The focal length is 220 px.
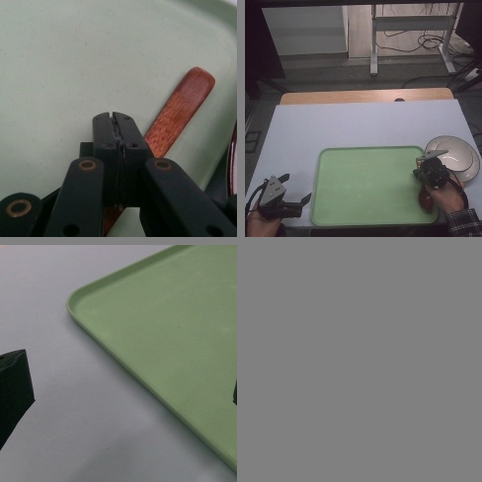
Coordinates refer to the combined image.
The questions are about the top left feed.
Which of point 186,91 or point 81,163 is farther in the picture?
point 186,91

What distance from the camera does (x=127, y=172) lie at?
75 mm

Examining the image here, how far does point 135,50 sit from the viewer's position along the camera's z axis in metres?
0.14

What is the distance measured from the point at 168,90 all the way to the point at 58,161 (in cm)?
7.4

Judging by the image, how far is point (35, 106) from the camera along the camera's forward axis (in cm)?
12.0

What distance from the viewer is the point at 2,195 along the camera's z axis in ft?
0.34

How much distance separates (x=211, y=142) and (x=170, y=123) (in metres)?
0.02

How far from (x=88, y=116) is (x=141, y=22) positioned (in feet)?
0.24

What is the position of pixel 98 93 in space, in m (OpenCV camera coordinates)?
(-0.012, -0.015, 0.125)

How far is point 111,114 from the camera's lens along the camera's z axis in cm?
12.2

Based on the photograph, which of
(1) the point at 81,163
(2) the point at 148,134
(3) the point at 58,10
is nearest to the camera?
(1) the point at 81,163

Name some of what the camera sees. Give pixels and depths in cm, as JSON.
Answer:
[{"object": "wooden stick", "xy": [179, 107], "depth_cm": 12.0}]

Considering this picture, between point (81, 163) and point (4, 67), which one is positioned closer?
point (81, 163)

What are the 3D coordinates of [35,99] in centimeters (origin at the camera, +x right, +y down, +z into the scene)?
(-4.8, -1.1, 12.1)

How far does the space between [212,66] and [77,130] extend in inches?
3.52

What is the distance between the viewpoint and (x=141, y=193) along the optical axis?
0.241 ft

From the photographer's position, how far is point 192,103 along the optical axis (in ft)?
0.40

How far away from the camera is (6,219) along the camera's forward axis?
0.05 m
